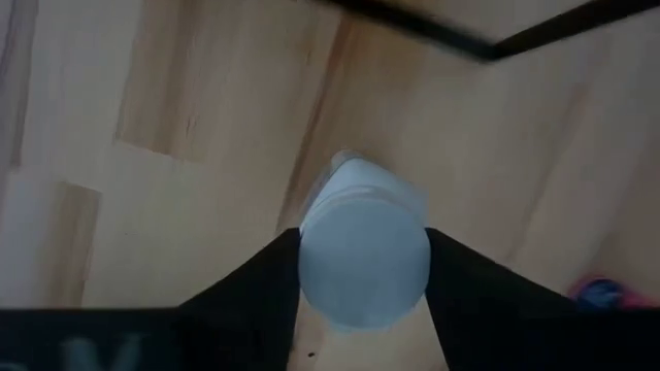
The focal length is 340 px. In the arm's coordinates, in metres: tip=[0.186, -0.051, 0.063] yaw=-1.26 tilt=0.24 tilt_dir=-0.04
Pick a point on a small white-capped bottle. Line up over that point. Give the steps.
Small white-capped bottle: pixel (362, 257)
Where the gripper would land: (363, 246)
Error right in the image ~ -0.003 m
Error up in the image ~ 0.002 m
Image right, in the arm's axes = (cos(yaw), sin(yaw)) = (cos(-1.26), sin(-1.26)) = (0.306, -0.952)
Image up, in the arm's axes = (-sin(yaw), cos(yaw)) = (0.952, 0.306)
Move = error right * image right + error up * image up = -0.003 * (0.306, -0.952) + 0.002 * (0.952, 0.306) = (0.001, 0.003) m
Goal = tip + move = (0.186, -0.051) + (0.001, 0.003) = (0.187, -0.048) m
Length of the move = sqrt(0.001**2 + 0.003**2) = 0.003 m
Lined up to begin with (within 0.02 m)? 0.003 < 0.02, so yes
